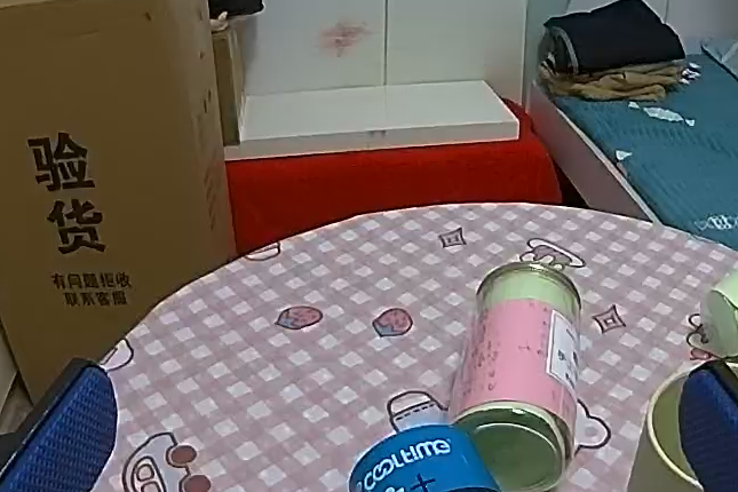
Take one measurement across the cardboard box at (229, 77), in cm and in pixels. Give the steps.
True size ~ 28.5 cm
Endpoints: (225, 16), (234, 143)
Size in pixels = sqrt((234 - 225)**2 + (143 - 16)**2) = 127 px
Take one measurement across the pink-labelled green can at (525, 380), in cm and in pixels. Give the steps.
True size ~ 6.3 cm
Endpoints: (456, 378), (575, 382)
Size in pixels = sqrt((575 - 456)**2 + (382 - 378)**2) = 119 px
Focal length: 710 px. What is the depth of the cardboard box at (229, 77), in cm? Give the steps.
Depth = focal length * true size / size in pixels = 710 * 28.5 / 127 = 159.3 cm
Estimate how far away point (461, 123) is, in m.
1.640
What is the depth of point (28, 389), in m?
1.312
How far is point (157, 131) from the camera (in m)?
1.090
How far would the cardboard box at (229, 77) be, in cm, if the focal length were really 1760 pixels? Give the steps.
Depth = focal length * true size / size in pixels = 1760 * 28.5 / 127 = 395.0 cm
